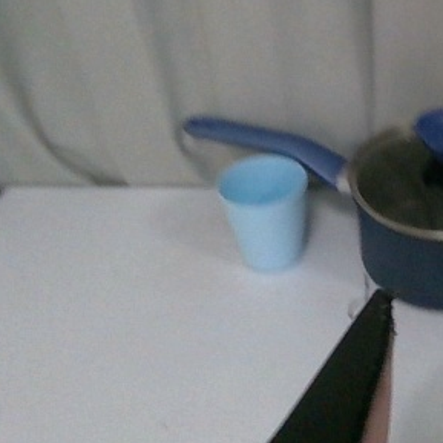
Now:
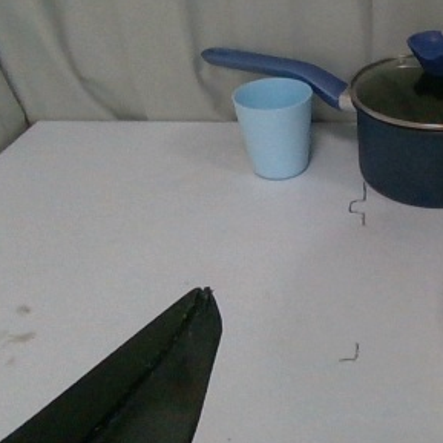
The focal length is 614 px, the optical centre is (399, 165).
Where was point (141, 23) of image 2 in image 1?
[113, 93]
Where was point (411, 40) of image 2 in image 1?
[418, 125]
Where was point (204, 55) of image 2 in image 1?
[186, 128]
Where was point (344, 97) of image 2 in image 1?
[342, 179]
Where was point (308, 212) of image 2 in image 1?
[304, 318]
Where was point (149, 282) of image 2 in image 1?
[122, 422]
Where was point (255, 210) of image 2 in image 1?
[244, 316]
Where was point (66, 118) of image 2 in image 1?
[37, 185]
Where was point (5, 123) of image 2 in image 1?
out of view
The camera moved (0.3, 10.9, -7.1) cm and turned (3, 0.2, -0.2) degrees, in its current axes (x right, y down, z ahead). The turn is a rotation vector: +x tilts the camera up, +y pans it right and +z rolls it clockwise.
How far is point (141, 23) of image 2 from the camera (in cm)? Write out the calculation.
Match in image 1: (113, 93)
Lens distortion: small
Corrected for the turn = (113, 93) rotated by (-3, -0.2, 0.2) degrees = (112, 124)
Disparity in y = 124 − 23 = 101 px
Pixels from centre = 124 − 165 = -41 px
Depth = (focal length × move down − pixels from centre × move ahead) ÷ disparity = (614 × 10.9 − (-41) × (-7.1)) ÷ 101 = (6692.6 − 291.1) ÷ 101 = 6401.5 ÷ 101 = 63.4 cm
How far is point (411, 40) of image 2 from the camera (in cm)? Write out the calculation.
Match in image 1: (418, 125)
Lens distortion: small
Corrected for the turn = (418, 125) rotated by (-3, -0.2, 0.2) degrees = (416, 157)
Disparity in y = 157 − 40 = 117 px
Pixels from centre = 157 − 165 = -8 px
Depth = (focal length × move down − pixels from centre × move ahead) ÷ disparity = (614 × 10.9 − (-8) × (-7.1)) ÷ 117 = (6692.6 − 56.8) ÷ 117 = 6635.8 ÷ 117 = 56.7 cm
